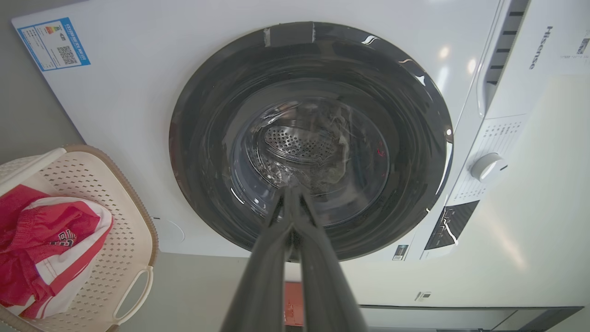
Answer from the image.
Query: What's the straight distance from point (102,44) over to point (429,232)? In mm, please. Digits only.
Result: 727
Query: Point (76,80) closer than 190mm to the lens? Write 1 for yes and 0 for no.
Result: 0
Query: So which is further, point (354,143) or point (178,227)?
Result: point (178,227)
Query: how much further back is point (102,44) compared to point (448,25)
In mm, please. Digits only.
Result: 50
